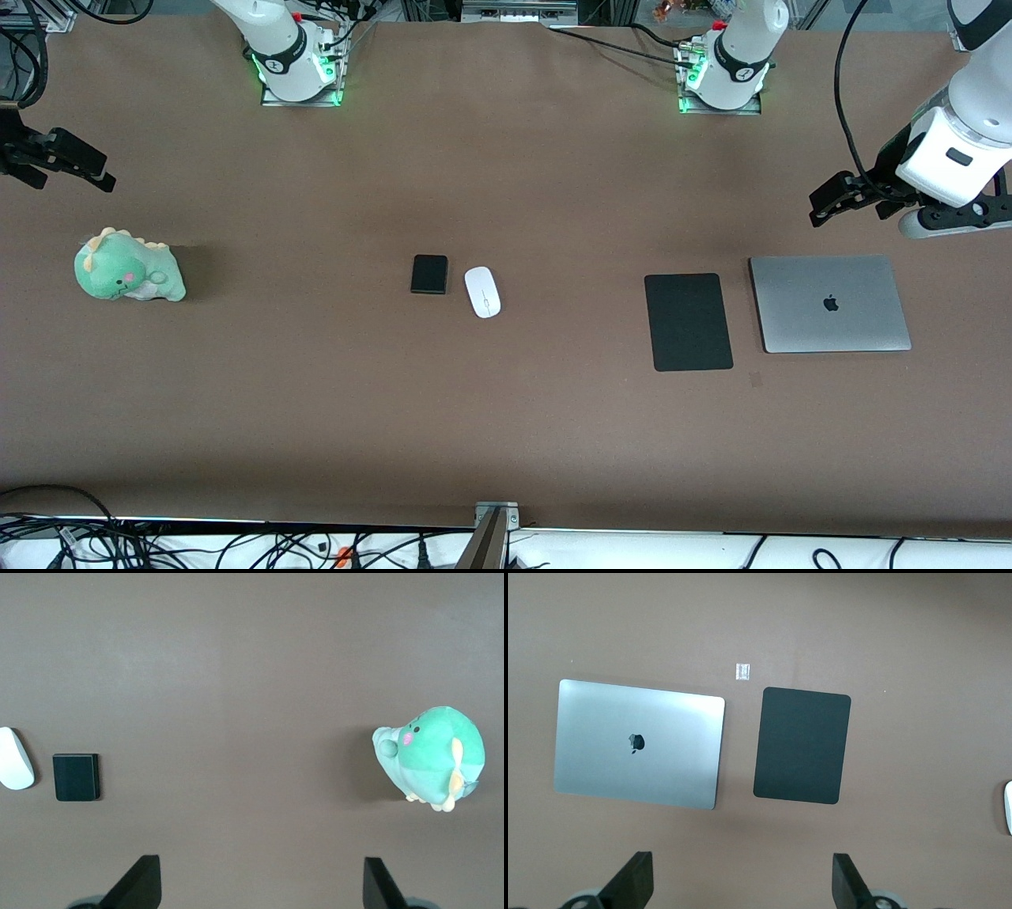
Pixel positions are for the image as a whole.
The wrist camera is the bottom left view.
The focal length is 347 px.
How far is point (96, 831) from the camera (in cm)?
63.0
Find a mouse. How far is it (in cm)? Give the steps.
Pixel: (13, 758)
Edge pixels: (17, 736), (17, 789)
Size in pixels = 789 - 736 = 53 px
Physical size ≈ 9.7 cm
Depth = focal length * physical size / size in pixels = 347 * 9.7 / 53 = 63.5 cm
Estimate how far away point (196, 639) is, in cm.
58.6
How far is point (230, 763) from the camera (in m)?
0.606
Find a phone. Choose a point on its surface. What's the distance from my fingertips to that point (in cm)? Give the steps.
Where the fingertips would meet: at (265, 865), depth ≈ 16.4 cm
Phone: at (77, 777), depth ≈ 60.5 cm
Ahead = object depth - fingertip depth = 60.5 - 16.4 = 44.1 cm
Right of the fingertips ≈ -36.1 cm
Down from the fingertips ≈ 0.6 cm
Total distance = sqrt(ahead^2 + right^2 + down^2) = sqrt(44.1^2 + (-36.1)^2 + 0.6^2) = 57.0 cm
